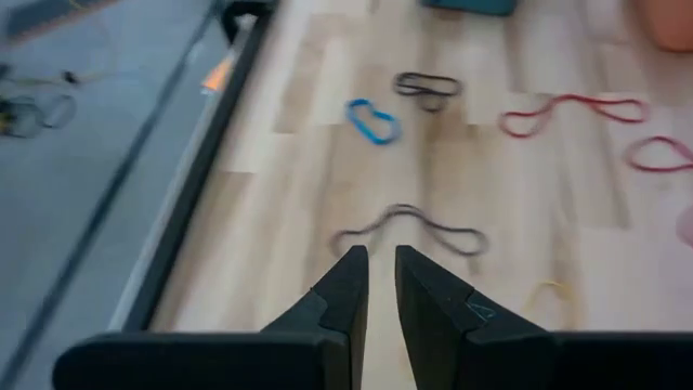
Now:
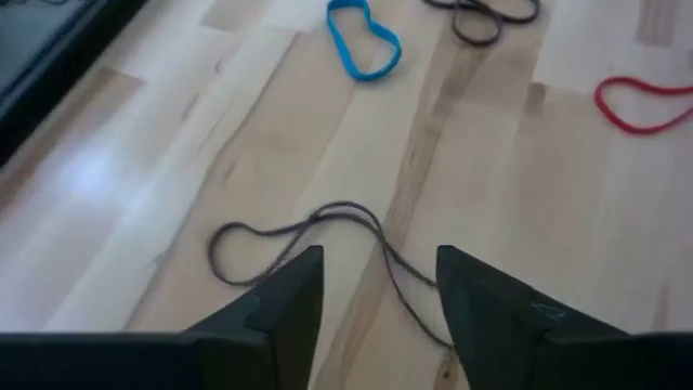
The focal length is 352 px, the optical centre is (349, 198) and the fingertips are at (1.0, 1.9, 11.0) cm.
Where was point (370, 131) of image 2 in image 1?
[396, 168]
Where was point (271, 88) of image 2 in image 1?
[332, 159]
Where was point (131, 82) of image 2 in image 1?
[243, 177]
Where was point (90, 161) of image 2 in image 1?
[238, 227]
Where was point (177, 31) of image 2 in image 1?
[259, 141]
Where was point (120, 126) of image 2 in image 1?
[246, 203]
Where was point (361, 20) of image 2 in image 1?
[368, 110]
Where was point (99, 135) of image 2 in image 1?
[235, 212]
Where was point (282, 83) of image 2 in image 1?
[337, 155]
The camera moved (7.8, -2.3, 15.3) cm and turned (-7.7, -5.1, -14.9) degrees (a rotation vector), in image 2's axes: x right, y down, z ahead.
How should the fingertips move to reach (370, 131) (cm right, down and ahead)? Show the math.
In image 1: (396, 168)
Lens distortion: small
With the camera's turn undone = (396, 168) rotated by (7.7, 5.1, 14.9) degrees = (442, 137)
Parallax in x = 442 − 370 = 72 px
Pixels from centre = 442 − 349 = 93 px
Depth = (focal length × move right − pixels from centre × move ahead) ÷ parallax = (352 × 7.8 − 93 × 15.3) ÷ 72 = (2745.6 − 1422.9) ÷ 72 = 1322.7 ÷ 72 = 18.4 cm
Right of the camera = (x − centre x) × depth ÷ focal length = (370 − 349) × 18.4 ÷ 352 = 1.1 cm
Down from the camera = (y − centre y) × depth ÷ focal length = (131 − 198) × 18.4 ÷ 352 = -3.5 cm
Offset = (right, down, depth) − fingertips = (1.1, -3.5, 18.4) − (1.0, 1.9, 11.0) = (0.1, -5.4, 7.4) cm
Between the fingers? no
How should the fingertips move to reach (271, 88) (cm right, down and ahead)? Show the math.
In image 1: (332, 159)
Lens distortion: small
With the camera's turn undone = (332, 159) rotated by (7.7, 5.1, 14.9) degrees = (380, 111)
Parallax in x = 380 − 271 = 109 px
Pixels from centre = 380 − 349 = 31 px
Depth = (focal length × move right − pixels from centre × move ahead) ÷ parallax = (352 × 7.8 − 31 × 15.3) ÷ 109 = (2745.6 − 474.3) ÷ 109 = 2271.3 ÷ 109 = 20.8 cm
Right of the camera = (x − centre x) × depth ÷ focal length = (271 − 349) × 20.8 ÷ 352 = -4.6 cm
Down from the camera = (y − centre y) × depth ÷ focal length = (88 − 198) × 20.8 ÷ 352 = -6.5 cm
Offset = (right, down, depth) − fingertips = (-4.6, -6.5, 20.8) − (1.0, 1.9, 11.0) = (-5.6, -8.4, 9.8) cm
Between the fingers? no
